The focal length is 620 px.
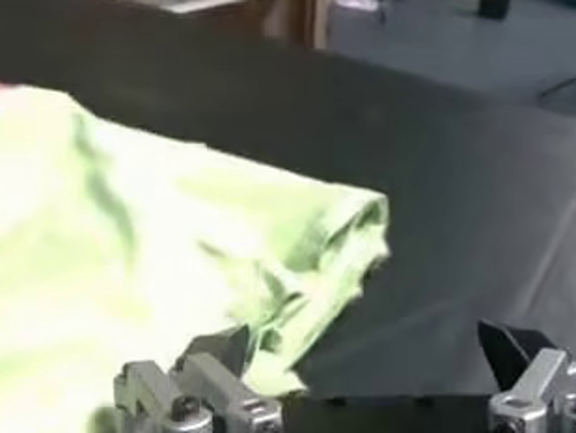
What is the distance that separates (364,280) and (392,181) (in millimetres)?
112

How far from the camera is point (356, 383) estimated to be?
24.9 centimetres

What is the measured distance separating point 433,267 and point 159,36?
470 millimetres

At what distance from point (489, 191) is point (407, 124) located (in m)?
0.116

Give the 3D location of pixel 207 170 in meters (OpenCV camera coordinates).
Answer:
(-0.038, -0.022, 0.297)

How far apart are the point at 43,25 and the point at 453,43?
11.518 feet

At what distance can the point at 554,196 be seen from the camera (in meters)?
0.383

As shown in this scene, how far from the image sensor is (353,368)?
256 mm

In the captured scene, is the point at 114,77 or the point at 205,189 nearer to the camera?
the point at 205,189

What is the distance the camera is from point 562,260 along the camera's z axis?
0.322 metres

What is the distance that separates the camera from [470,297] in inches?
11.68

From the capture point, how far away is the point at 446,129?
47.5 centimetres

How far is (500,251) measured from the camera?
331mm

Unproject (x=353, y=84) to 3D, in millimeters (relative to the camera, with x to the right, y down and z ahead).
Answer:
(61, -121, 560)

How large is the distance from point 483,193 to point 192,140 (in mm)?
206

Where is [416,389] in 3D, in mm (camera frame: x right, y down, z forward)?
(52, 69, 245)

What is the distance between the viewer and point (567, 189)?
15.46 inches

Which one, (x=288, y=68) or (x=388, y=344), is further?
(x=288, y=68)

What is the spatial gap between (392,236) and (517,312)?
8.4 cm

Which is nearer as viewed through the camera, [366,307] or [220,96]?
[366,307]

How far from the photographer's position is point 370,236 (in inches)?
10.88
